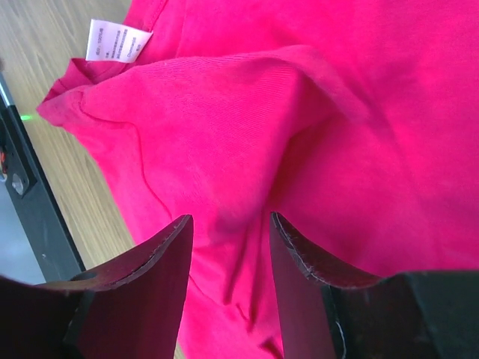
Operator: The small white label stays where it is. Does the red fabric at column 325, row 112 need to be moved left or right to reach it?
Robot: Left.
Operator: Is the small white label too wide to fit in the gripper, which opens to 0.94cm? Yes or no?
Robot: Yes.
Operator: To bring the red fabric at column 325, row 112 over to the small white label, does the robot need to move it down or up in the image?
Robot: Up.
